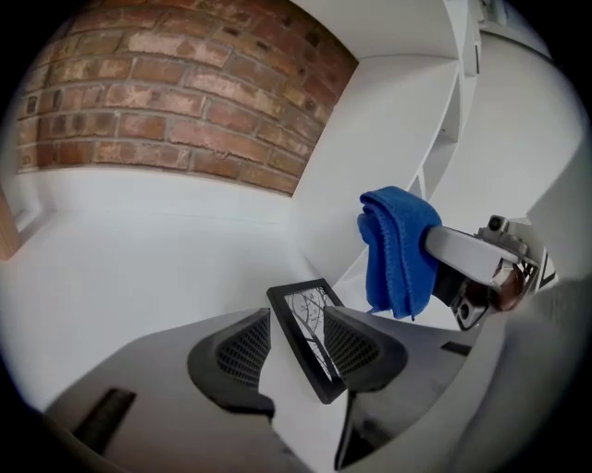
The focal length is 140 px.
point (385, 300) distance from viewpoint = 10.8 cm
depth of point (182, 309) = 11.3 cm
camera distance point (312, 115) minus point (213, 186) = 7.3 cm
